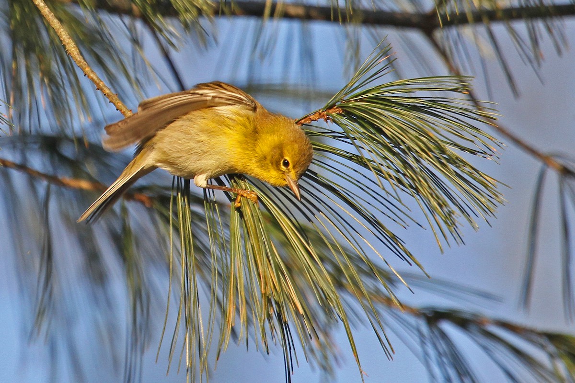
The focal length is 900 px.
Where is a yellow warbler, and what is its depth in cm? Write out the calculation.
Pixel: (207, 141)
Opposite edges: (104, 147), (305, 137)
Apparent size = sqrt((305 - 104)^2 + (147 - 137)^2) = 201 px
Real size: about 8.8 cm
Distance = focal length * real size / apparent size = 900 * 8.8 / 201 = 39.4 cm
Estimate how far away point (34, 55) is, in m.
0.38
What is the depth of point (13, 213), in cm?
41.8
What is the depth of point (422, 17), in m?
0.42
